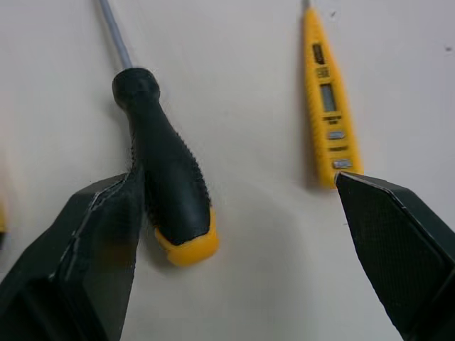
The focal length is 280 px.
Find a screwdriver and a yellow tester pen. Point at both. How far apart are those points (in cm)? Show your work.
Screwdriver: at (178, 199), depth ~ 9.9 cm
Yellow tester pen: at (337, 154), depth ~ 12.0 cm
Gap across the image ~ 6.7 cm
Depth gap = 12.0 - 9.9 = 2.1 cm
Straight-line distance = sqrt(gap across the image**2 + depth gap**2) = sqrt(6.7**2 + 2.1**2) = 7.0 cm
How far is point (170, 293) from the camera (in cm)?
9.8
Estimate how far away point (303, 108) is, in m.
0.13
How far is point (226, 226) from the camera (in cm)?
11.0
